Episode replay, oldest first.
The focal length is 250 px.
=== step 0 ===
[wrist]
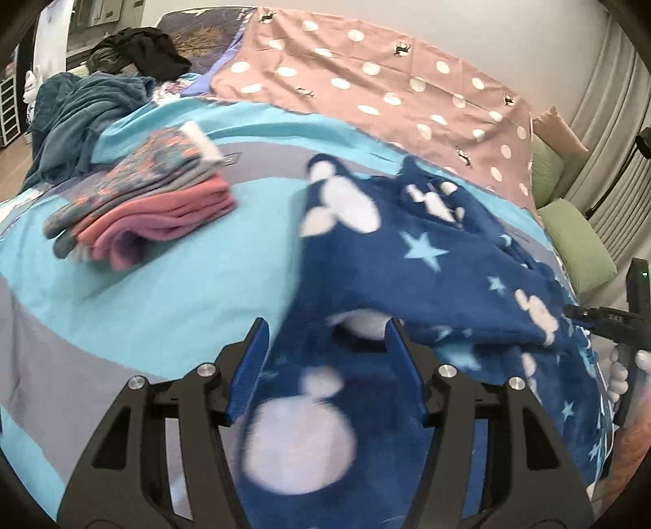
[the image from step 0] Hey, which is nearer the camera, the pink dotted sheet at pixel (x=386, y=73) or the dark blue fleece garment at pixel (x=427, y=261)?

The dark blue fleece garment.

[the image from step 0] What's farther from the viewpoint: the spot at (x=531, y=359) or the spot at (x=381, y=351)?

The spot at (x=531, y=359).

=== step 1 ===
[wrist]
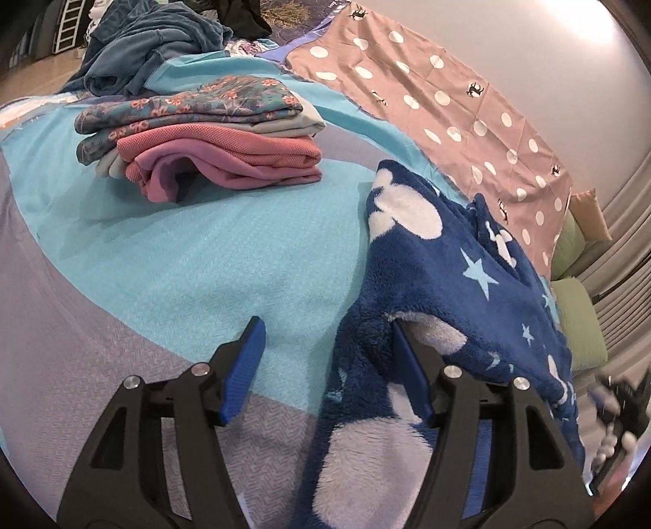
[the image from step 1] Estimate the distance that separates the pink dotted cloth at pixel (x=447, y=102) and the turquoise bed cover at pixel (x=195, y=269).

41.9 in.

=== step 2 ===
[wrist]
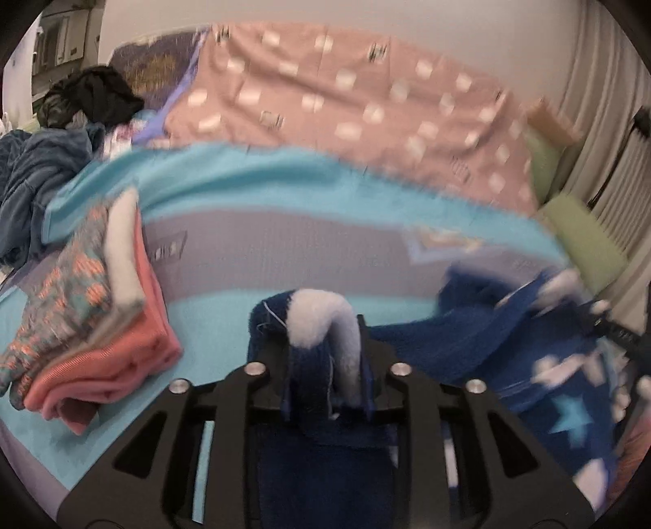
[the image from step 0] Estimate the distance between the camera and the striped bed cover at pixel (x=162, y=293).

7.5 in.

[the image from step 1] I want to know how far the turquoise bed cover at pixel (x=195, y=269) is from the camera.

5.5 in.

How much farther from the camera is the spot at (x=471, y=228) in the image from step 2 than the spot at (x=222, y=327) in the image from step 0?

15.8 in.

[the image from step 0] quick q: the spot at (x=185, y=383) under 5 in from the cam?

Yep.

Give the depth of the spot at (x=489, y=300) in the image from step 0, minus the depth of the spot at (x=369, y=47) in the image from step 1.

-20.7 in.

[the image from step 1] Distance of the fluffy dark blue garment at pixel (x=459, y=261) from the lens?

7.6 in.

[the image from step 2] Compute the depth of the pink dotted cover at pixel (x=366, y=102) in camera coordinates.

28.3 in.

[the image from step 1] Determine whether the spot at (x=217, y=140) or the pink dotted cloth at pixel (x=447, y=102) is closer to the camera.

The spot at (x=217, y=140).

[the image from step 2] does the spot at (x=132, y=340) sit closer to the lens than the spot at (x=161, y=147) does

Yep.

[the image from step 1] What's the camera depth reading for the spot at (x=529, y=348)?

6.9 in.

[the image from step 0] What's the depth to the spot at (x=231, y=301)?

7.2 in.

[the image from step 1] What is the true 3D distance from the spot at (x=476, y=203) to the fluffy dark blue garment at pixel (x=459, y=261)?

6.7 in.

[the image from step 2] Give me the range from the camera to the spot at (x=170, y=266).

9.3 in.

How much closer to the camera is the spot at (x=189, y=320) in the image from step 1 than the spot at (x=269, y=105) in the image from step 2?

20.2 in.

